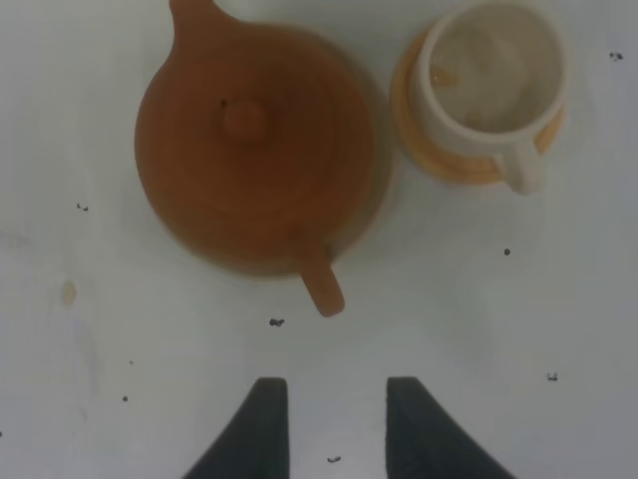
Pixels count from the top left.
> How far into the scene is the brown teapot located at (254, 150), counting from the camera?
About 19.6 cm.
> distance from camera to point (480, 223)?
About 25.9 cm.
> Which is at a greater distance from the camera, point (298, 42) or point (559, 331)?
Point (559, 331).
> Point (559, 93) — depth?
About 22.4 cm.
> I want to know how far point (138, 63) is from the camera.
About 26.8 cm.
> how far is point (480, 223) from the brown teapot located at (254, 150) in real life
About 11.2 cm.
